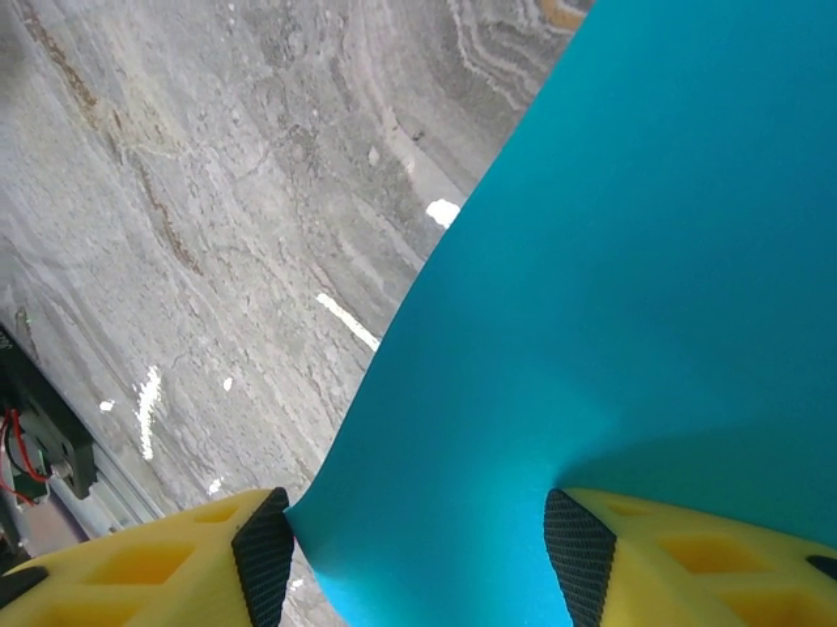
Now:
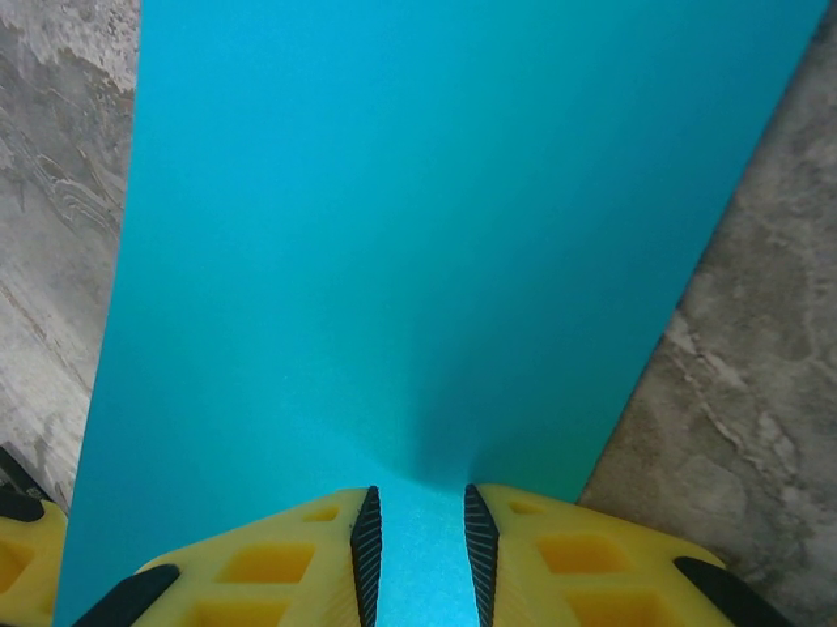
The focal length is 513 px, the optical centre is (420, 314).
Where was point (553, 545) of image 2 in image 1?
on the gripper
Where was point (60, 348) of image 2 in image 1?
[122, 130]
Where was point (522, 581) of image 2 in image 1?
on the gripper
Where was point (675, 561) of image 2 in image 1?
on the gripper
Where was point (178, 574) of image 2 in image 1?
on the gripper
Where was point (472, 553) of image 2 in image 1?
on the gripper
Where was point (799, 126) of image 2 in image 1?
out of view
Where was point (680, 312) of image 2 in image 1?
out of view
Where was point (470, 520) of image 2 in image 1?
on the gripper
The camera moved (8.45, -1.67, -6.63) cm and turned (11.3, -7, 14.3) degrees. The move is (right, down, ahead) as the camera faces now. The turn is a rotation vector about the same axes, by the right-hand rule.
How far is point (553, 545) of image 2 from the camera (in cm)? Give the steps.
Match in image 1: it moves with the camera, so can't triangulate
Depth by eye ≈ 7.1 cm
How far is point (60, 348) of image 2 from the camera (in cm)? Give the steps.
Match in image 1: (122, 130)
Lens distortion: small
With the camera's turn undone = (122, 130) rotated by (-11.3, 7, -14.3) degrees = (189, 308)
Parallax in x = 189 − 60 = 129 px
Pixels from centre = 189 − 420 = -231 px
Depth = (focal length × move right − pixels from centre × move ahead) / parallax = (513 × 8.45 − (-231) × (-6.63)) / 129 = (4334.85 − 1531.53) / 129 = 2803.32 / 129 = 21.7 cm
